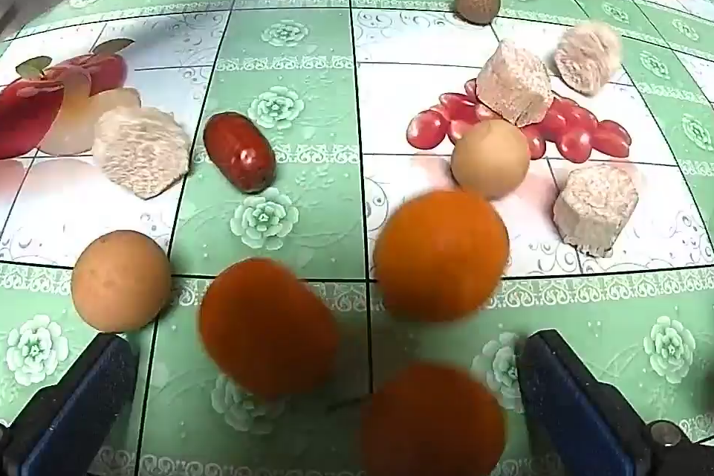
The red date at (238, 149) width? -> I'd estimate 0.017 m.
Does the big orange at (441, 253) have a width larger than 0.076 m? Reply YES or NO. -> NO
From the camera's point of view, which is nearer: the red date at (238, 149) or the big orange at (441, 253)? -> I'd say the big orange.
Distance of the pale round fruit at (123, 271) from the lens? -> The camera is 0.105 m from the pale round fruit at (123, 271).
